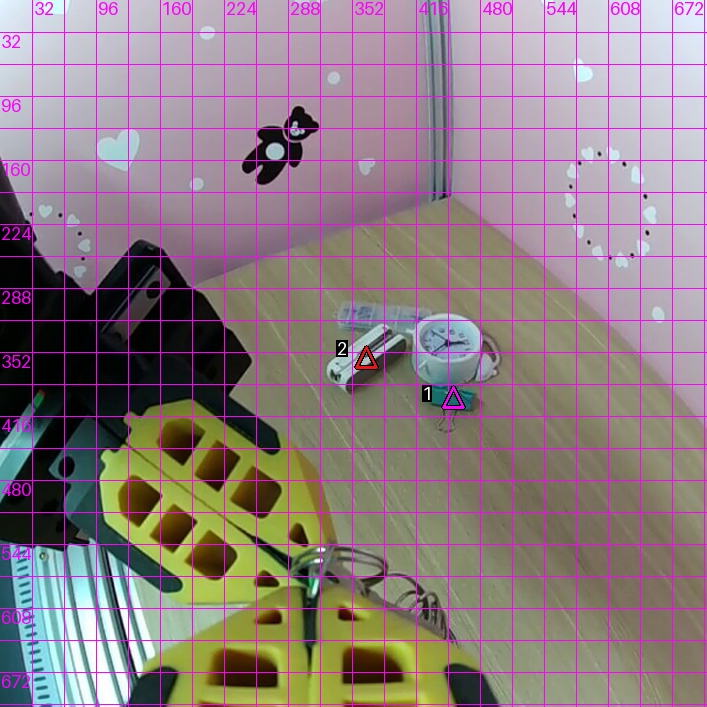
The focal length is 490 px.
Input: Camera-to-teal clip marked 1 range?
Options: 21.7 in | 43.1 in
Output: 21.7 in
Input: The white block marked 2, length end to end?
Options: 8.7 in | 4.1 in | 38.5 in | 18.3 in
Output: 4.1 in
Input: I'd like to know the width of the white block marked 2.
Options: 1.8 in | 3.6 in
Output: 1.8 in
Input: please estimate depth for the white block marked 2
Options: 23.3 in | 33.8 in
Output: 23.3 in
